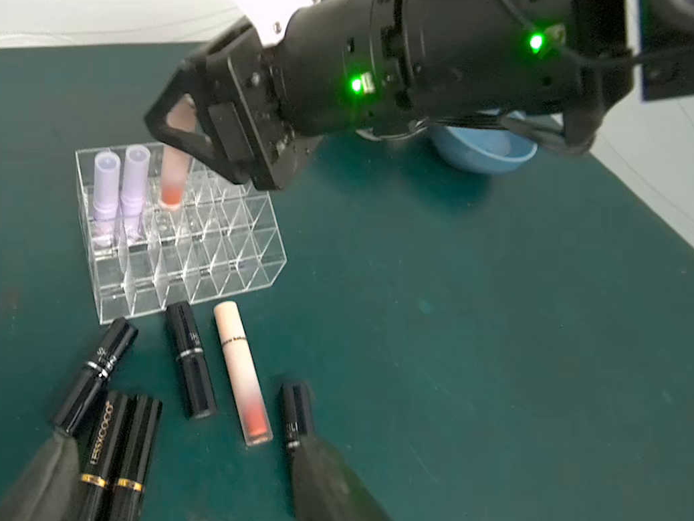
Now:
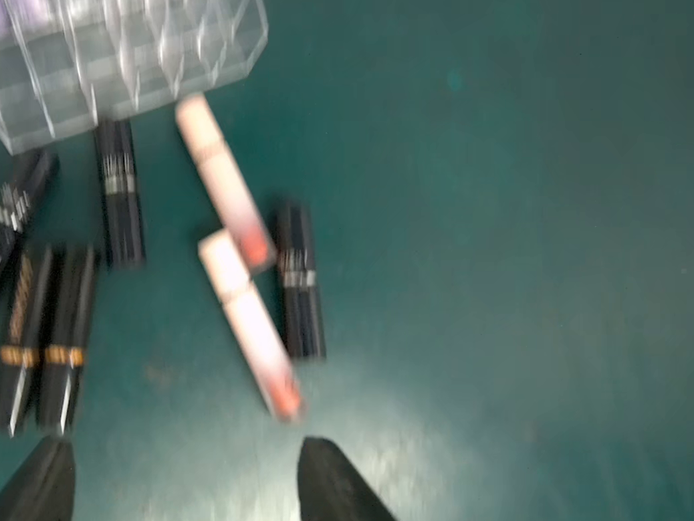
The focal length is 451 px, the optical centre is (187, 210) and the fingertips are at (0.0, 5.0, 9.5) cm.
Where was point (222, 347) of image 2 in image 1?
[252, 504]
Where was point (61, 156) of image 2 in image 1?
[139, 330]
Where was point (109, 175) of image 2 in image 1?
[180, 344]
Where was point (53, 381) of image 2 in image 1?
[120, 507]
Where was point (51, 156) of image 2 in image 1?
[134, 329]
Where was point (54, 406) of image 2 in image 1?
out of view
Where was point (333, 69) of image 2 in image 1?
[332, 291]
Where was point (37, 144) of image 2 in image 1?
[125, 319]
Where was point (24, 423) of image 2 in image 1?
out of view
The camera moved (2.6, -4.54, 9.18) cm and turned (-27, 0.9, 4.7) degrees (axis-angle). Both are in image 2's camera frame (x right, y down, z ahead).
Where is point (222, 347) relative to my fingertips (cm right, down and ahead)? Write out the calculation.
In image 1: (252, 504)
Lens distortion: small, but non-square pixels can throw off triangulation
Depth by eye ≈ 23.5 cm
Right of the camera ≈ 1.9 cm
Down from the camera ≈ 6.7 cm
From the fingertips = (right, down, depth) - fingertips = (1.9, 6.7, 23.5) - (0.0, 5.0, 9.5) = (1.9, 1.7, 14.0) cm
Between the fingers? no
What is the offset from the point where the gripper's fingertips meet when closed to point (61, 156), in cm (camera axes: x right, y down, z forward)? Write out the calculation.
In image 1: (139, 330)
Lens distortion: small
Without the rotation = (139, 330) rotated by (27, -0.9, -4.7) degrees = (133, 117)
Parallax in x = 133 - 61 = 72 px
Pixels from centre = 133 - 187 = -54 px
Depth = (focal length * move right - pixels from centre * move ahead) / parallax = (451 * 2.6 - (-54) * 9.18) / 72 = (1172.6 - (-495.72)) / 72 = 1668.32 / 72 = 23.2 cm
Right of the camera ≈ -6.5 cm
Down from the camera ≈ -2.6 cm
From the fingertips = (right, down, depth) - fingertips = (-6.5, -2.6, 23.2) - (0.0, 5.0, 9.5) = (-6.5, -7.6, 13.7) cm
Between the fingers? no
